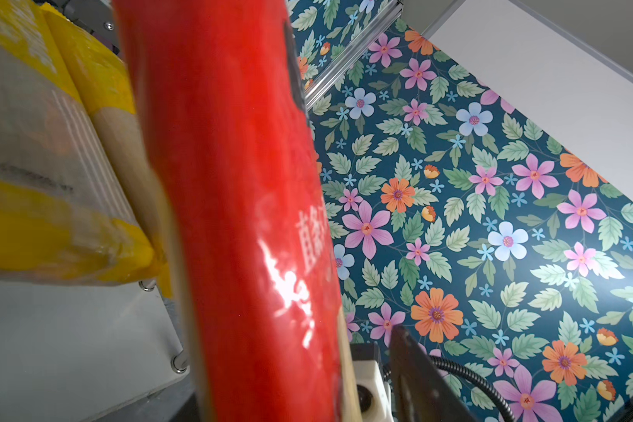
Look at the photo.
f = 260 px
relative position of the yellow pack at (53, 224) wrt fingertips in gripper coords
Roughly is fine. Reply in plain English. The TCP reaches the yellow pack at (53, 224) after a tool-frame translation of 96 mm left, 38 mm up and 14 mm forward.
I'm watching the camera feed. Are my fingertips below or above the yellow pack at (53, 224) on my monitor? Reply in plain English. The fingertips appear below the yellow pack at (53, 224) in the 2D image.
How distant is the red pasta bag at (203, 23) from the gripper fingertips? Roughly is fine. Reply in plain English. The gap between the jaw tips and the red pasta bag at (203, 23) is about 96 mm.
